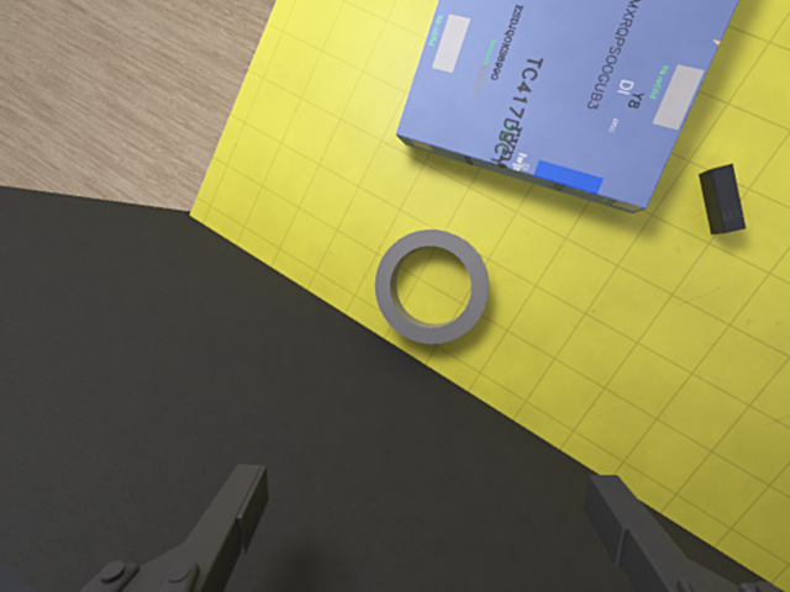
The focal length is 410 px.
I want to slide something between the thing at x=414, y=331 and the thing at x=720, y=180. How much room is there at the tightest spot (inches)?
approx. 7.1 in
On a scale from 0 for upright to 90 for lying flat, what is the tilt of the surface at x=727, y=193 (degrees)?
approx. 90°
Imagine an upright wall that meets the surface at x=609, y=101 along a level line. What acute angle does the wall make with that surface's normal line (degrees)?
approx. 0°
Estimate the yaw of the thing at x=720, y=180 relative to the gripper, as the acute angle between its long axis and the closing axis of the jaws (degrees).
approx. 75°
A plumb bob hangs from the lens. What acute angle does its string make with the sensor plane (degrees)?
approx. 74°
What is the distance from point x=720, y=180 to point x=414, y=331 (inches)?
approx. 10.6 in
